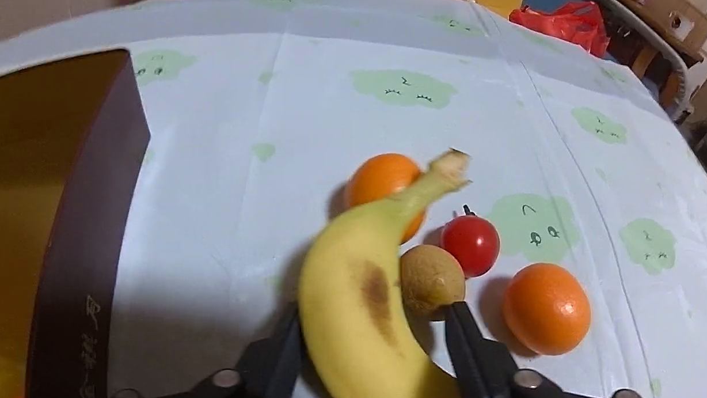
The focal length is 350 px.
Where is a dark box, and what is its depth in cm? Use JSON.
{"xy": [78, 276], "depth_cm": 8.5}
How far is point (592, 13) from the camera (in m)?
0.600
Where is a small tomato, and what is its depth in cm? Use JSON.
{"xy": [469, 239], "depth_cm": 13.9}
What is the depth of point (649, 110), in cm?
32.1
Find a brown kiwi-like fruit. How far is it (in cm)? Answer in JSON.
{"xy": [432, 276], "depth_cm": 12.4}
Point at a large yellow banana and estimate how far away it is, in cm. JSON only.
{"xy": [360, 276], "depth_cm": 10.4}
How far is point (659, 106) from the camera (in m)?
0.349
